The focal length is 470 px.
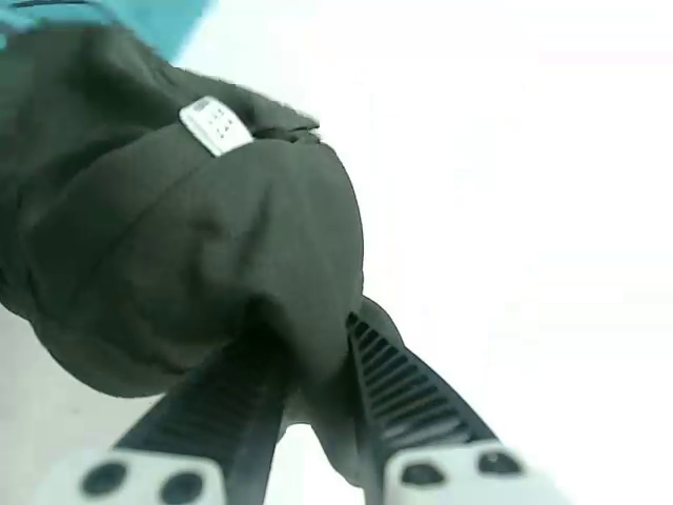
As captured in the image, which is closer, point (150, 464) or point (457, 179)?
point (150, 464)

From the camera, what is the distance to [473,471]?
7.4cm

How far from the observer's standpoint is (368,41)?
0.308 metres

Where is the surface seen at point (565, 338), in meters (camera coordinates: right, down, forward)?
(0.148, 0.058, 0.323)

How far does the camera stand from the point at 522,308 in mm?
318

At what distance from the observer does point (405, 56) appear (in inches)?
12.30

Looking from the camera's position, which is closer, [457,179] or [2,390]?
[2,390]

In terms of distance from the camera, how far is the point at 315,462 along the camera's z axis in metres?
0.283

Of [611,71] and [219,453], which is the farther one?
[611,71]

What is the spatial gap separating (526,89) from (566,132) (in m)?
0.041

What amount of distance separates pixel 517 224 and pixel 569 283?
5.5 cm

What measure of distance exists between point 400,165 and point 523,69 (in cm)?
11.4

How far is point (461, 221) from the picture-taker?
314mm

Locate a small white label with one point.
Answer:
[216,125]

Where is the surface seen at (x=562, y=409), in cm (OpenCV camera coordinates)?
(14.4, 10.5, 31.8)

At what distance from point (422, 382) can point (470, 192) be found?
23.6 cm

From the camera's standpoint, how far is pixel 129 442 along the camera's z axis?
8.1 centimetres

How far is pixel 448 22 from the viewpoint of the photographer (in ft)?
1.049
